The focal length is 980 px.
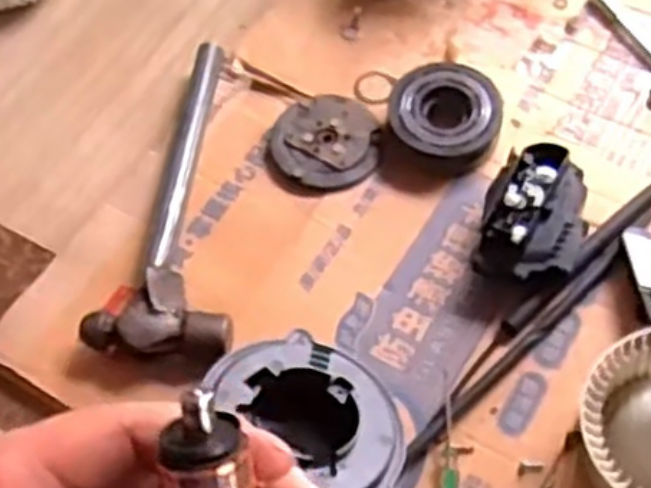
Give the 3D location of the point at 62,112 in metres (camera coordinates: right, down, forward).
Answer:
(-0.267, -0.134, 1.011)

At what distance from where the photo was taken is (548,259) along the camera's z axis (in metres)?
0.800

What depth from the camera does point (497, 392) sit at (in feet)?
2.584

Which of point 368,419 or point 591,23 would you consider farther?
point 591,23

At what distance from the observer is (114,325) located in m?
0.808

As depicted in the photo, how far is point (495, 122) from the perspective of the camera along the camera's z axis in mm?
886

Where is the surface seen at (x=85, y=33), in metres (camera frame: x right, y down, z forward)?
(-0.257, -0.226, 1.066)

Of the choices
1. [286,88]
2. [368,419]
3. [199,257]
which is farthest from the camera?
[286,88]

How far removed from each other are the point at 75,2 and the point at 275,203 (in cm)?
37.7

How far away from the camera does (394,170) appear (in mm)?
910

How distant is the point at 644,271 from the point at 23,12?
719mm

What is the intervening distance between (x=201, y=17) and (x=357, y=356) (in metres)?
0.448

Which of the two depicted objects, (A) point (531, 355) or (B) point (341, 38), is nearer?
(A) point (531, 355)

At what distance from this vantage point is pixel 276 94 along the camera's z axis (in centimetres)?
98.7

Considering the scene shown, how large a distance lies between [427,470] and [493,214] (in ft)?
0.709

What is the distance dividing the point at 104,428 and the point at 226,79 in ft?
2.510

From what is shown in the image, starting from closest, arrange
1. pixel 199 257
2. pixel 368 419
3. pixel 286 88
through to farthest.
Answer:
pixel 368 419
pixel 199 257
pixel 286 88

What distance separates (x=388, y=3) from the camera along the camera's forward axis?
40.79 inches

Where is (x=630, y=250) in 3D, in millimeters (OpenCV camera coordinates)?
(254, 5, 807)

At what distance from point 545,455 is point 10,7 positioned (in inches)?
28.46

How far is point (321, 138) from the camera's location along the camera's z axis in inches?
36.37

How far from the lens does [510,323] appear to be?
31.84 inches
